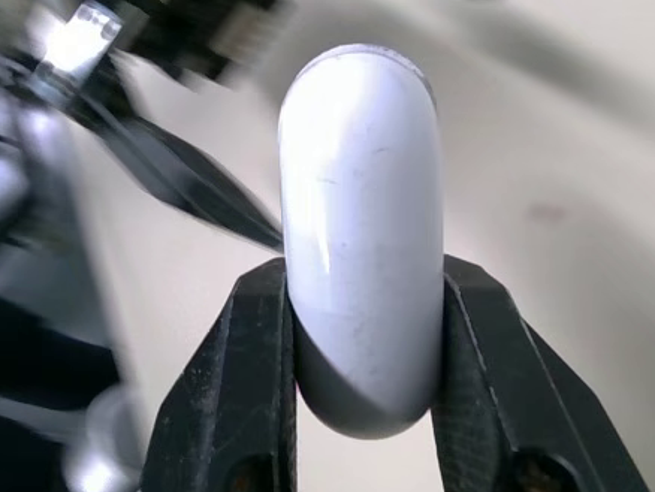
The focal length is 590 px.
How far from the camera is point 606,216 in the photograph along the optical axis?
0.538ft

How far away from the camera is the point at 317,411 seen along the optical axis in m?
0.077

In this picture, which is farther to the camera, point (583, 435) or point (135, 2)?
point (135, 2)

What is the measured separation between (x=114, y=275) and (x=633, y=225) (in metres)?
0.212

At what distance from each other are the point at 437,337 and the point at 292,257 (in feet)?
0.069

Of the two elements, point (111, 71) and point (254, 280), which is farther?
point (111, 71)

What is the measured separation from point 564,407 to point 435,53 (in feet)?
0.577

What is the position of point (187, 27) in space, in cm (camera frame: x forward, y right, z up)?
(16.6, -4.1, 6.4)

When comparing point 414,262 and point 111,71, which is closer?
point 414,262

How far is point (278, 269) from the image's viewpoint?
0.084 meters

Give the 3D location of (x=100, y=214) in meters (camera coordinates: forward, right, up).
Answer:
(0.291, -0.115, 0.016)

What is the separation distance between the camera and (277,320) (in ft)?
0.236

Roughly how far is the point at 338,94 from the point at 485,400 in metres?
0.038

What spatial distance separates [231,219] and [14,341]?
0.928m

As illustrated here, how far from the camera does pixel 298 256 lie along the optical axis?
0.073 meters

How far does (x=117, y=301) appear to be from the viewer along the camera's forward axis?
0.261m

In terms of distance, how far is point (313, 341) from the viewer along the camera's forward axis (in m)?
0.074

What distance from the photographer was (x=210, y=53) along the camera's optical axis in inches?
6.89

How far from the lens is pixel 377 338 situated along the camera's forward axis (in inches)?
2.81

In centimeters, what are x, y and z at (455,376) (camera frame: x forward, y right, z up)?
(7.4, 1.6, -1.6)
